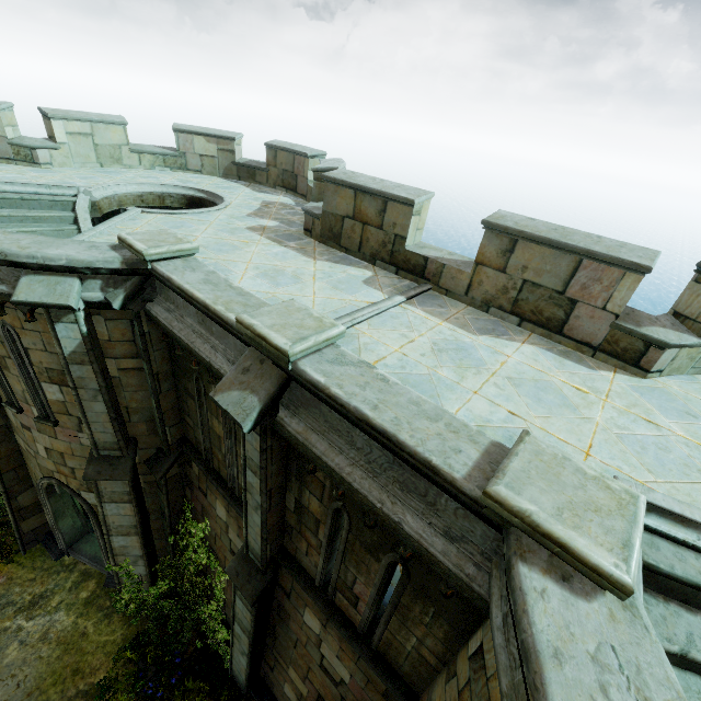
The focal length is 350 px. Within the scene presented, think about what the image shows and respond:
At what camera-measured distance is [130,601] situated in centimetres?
921

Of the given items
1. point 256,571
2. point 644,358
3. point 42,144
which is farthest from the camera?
point 42,144

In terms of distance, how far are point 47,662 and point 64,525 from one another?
10.9ft

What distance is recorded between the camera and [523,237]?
17.6 feet

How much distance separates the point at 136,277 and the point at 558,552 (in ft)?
22.0

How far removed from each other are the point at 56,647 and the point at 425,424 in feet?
41.8

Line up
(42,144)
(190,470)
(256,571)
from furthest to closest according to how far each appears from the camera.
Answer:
(42,144) → (190,470) → (256,571)

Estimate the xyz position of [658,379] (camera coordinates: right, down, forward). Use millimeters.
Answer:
(4447, 419, 5055)

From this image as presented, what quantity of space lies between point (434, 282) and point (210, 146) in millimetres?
11064

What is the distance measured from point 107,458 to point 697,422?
1056cm

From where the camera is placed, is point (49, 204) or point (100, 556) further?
point (100, 556)

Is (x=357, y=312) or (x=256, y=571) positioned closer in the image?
(x=357, y=312)

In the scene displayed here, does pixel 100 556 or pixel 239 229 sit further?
pixel 100 556

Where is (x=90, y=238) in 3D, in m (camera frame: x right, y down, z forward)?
(-4.80, -2.07, 6.47)

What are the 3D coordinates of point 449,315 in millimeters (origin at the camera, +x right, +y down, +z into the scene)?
(1659, -578, 5867)

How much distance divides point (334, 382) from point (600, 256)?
407 centimetres

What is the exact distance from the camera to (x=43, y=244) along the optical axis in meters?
5.68

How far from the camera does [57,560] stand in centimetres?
1110

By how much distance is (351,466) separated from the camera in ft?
12.8

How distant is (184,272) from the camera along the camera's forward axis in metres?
5.48

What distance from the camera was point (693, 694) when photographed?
8.56ft

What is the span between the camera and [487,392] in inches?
166

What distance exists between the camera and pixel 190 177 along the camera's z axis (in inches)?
493
